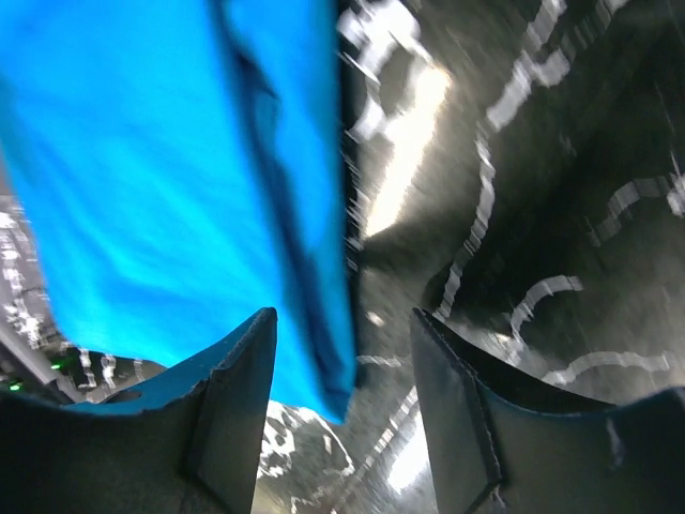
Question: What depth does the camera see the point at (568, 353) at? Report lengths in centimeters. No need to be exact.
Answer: That's 13 centimeters.

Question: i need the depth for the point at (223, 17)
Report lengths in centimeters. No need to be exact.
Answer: Approximately 13 centimeters.

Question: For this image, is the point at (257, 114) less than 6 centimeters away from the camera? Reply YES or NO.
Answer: NO

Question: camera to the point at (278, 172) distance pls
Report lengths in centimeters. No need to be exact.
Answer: Estimated at 15 centimeters.

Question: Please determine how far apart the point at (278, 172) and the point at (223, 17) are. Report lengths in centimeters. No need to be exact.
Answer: Looks like 5 centimeters.

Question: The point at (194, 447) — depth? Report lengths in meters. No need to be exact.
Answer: I'd estimate 0.07 meters.

